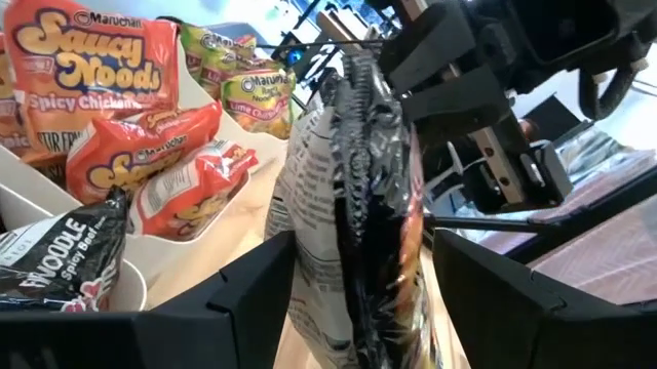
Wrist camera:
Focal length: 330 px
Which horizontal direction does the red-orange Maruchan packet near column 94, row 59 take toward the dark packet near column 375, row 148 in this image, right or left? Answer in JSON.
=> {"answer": "right"}
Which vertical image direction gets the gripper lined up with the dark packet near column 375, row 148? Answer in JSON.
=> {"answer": "up"}
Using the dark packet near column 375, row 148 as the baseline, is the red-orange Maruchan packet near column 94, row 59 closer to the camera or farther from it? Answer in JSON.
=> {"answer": "farther"}
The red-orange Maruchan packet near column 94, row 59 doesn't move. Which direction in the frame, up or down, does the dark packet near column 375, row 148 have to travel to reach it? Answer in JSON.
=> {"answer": "up"}
